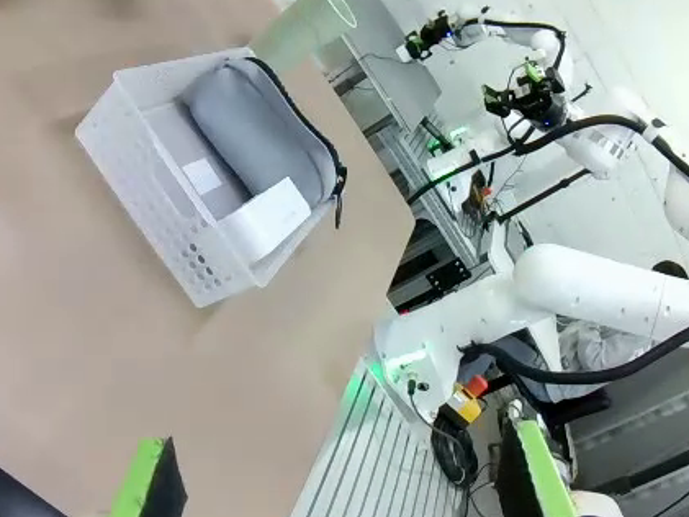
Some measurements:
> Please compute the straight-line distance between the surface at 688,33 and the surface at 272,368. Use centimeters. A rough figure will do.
Approx. 277 centimetres.
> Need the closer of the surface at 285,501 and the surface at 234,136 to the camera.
The surface at 285,501.
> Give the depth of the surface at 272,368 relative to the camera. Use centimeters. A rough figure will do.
Approx. 56 centimetres.
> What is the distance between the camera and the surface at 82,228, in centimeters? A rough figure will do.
Approx. 44 centimetres.
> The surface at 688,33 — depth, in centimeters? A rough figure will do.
Approx. 238 centimetres.
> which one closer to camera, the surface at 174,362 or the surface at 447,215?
The surface at 174,362.
